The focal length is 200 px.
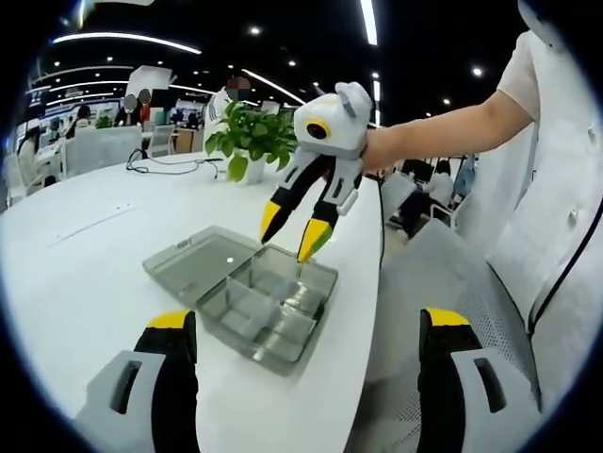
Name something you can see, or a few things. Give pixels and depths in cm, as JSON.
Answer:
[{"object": "box", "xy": [220, 305], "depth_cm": 20.8}]

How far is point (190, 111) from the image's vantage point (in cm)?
389.4

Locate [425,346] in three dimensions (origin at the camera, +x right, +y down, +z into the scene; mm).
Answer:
(54, 56, 65)

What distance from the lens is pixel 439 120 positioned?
0.710 ft

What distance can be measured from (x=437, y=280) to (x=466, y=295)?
63mm

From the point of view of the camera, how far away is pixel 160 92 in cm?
219.4

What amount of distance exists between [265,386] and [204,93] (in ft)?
19.106

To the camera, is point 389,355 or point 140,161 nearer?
point 389,355

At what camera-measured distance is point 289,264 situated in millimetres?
293

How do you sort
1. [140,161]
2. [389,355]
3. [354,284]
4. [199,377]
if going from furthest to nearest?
[140,161]
[354,284]
[389,355]
[199,377]

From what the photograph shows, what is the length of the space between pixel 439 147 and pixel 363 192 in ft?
2.749

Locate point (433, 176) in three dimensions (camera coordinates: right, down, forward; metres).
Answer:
(1.731, -0.660, 2.224)

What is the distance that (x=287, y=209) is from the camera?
0.757 ft

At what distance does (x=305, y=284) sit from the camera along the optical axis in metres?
0.291

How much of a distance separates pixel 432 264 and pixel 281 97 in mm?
5695

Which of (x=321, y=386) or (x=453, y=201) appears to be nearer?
(x=321, y=386)

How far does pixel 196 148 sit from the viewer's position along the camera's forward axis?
3.917m

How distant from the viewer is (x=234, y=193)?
580 mm
